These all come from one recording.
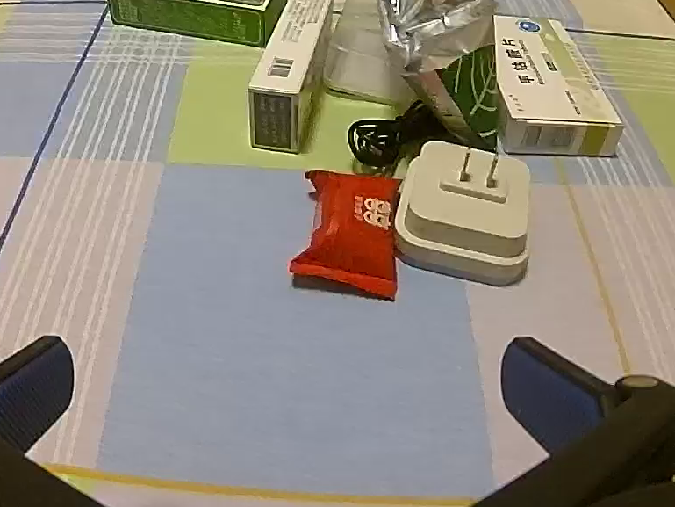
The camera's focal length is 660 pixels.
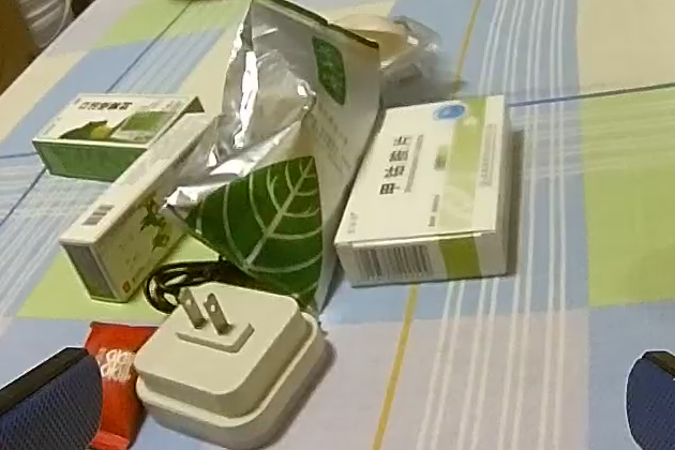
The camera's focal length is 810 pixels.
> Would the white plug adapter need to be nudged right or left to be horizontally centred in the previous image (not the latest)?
Left.
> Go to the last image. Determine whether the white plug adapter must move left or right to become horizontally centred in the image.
Right.
